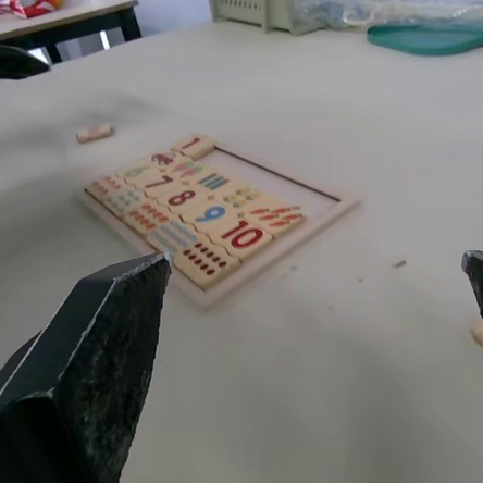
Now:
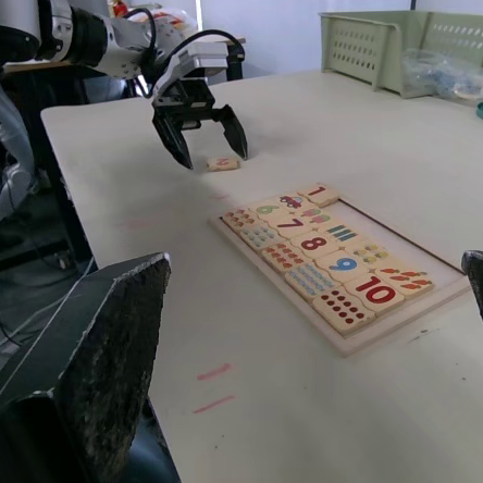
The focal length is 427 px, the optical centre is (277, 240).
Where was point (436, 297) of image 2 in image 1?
[307, 229]
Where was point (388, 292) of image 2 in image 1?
[256, 234]
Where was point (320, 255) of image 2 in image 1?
[187, 208]
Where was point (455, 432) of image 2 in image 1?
[315, 370]
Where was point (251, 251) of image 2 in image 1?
[114, 218]
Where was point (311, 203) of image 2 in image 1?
[184, 157]
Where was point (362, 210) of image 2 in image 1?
[239, 154]
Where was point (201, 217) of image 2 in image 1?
[65, 192]
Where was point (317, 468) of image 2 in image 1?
[159, 442]
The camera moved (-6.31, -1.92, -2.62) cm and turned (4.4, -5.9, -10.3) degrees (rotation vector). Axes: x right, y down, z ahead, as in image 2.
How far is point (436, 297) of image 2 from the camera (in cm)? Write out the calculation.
Same point in image 1: (307, 229)
Lens distortion: small
With the camera's turn undone = (307, 229) rotated by (-4.4, 5.9, 10.3) degrees = (350, 271)
Parallax in x = 350 - 436 = -86 px
Pixels from centre = 350 - 277 = 73 px
Depth = (focal length * move right - pixels from centre * move ahead) / parallax = (427 * (-6.31) - 73 * (-2.62)) / (-86) = (-2694.37 - (-191.26)) / (-86) = -2503.11 / (-86) = 29.1 cm
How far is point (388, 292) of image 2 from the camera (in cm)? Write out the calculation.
Same point in image 1: (256, 234)
Lens distortion: small
With the camera's turn undone = (256, 234) rotated by (-4.4, 5.9, 10.3) degrees = (298, 267)
Parallax in x = 298 - 388 = -90 px
Pixels from centre = 298 - 277 = 21 px
Depth = (focal length * move right - pixels from centre * move ahead) / parallax = (427 * (-6.31) - 21 * (-2.62)) / (-90) = (-2694.37 - (-55.02)) / (-90) = -2639.35 / (-90) = 29.3 cm
